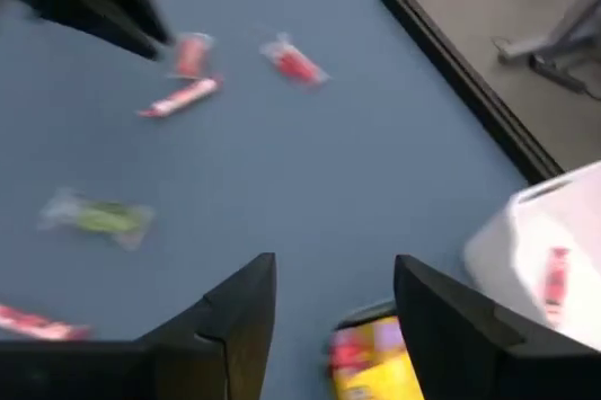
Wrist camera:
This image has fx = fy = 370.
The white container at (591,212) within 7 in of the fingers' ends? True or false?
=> False.
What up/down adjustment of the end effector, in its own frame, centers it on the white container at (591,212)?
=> Down: 2.6 in.
